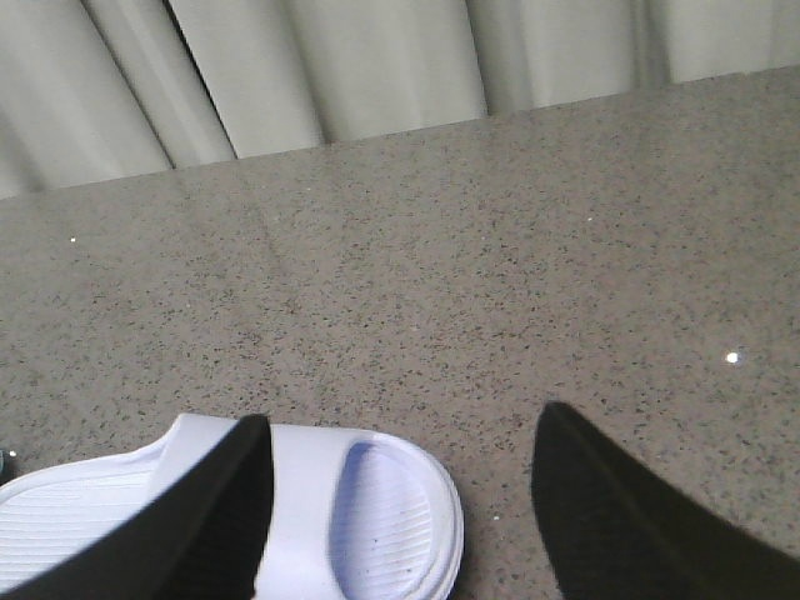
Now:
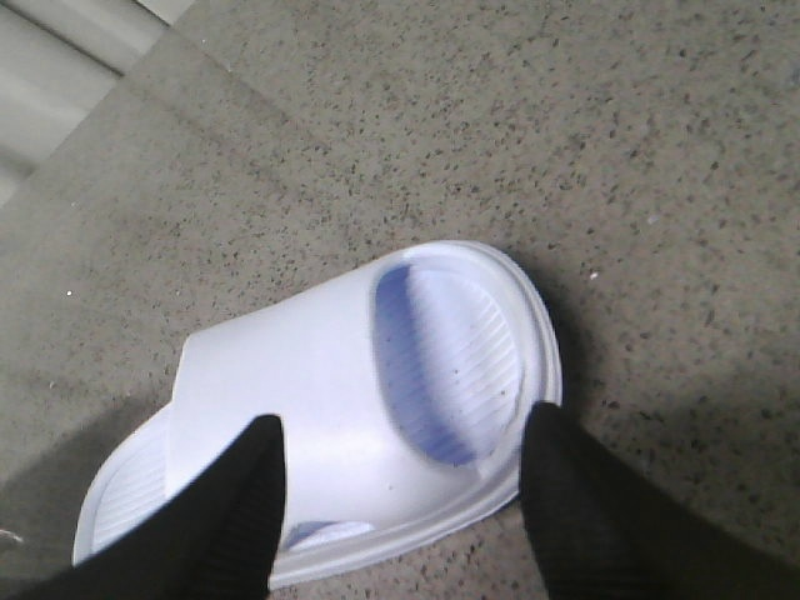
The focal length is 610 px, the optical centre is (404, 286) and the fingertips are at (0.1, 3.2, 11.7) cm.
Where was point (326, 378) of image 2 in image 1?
[289, 498]
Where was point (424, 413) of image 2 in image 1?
[342, 560]
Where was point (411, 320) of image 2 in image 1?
[354, 486]
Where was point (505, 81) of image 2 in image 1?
[484, 353]
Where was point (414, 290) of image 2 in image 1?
[367, 465]
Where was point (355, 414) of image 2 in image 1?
[303, 535]
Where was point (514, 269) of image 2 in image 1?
[451, 486]
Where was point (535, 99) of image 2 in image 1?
[500, 376]
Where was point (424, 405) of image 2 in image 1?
[339, 556]
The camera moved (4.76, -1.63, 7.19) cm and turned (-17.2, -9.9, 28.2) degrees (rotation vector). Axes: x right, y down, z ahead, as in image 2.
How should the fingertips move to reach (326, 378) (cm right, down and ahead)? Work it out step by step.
Same point in image 1: (289, 498)
Lens distortion: small
Without the rotation = (289, 498) rotated by (17.2, 9.9, -28.2) degrees = (459, 315)
Disparity in x = 459 - 326 = 133 px
Pixels from centre = 459 - 404 = 55 px
Depth = (focal length · move right - pixels from centre · move ahead) / disparity = (610 · 4.76 - 55 · 7.19) / 133 = (2903.6 - 395.45) / 133 = 2508.15 / 133 = 18.9 cm
Right of the camera = (x - centre x) · depth / focal length = (326 - 404) · 18.9 / 610 = -2.4 cm
Down from the camera = (y - centre y) · depth / focal length = (378 - 286) · 18.9 / 610 = 2.9 cm
Offset = (right, down, depth) - fingertips = (-2.4, 2.9, 18.9) - (0.1, 3.2, 11.7) = (-2.5, -0.3, 7.2) cm
Between the fingers? no
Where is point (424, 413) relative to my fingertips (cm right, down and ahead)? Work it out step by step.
Same point in image 1: (342, 560)
Lens distortion: small
Without the rotation = (342, 560) rotated by (17.2, 9.9, -28.2) degrees = (530, 341)
Disparity in x = 530 - 424 = 106 px
Pixels from centre = 530 - 404 = 126 px
Depth = (focal length · move right - pixels from centre · move ahead) / disparity = (610 · 4.76 - 126 · 7.19) / 106 = (2903.6 - 905.94) / 106 = 1997.66 / 106 = 18.8 cm
Right of the camera = (x - centre x) · depth / focal length = (424 - 404) · 18.8 / 610 = 0.6 cm
Down from the camera = (y - centre y) · depth / focal length = (413 - 286) · 18.8 / 610 = 3.9 cm
Offset = (right, down, depth) - fingertips = (0.6, 3.9, 18.8) - (0.1, 3.2, 11.7) = (0.5, 0.7, 7.1) cm
Between the fingers? no
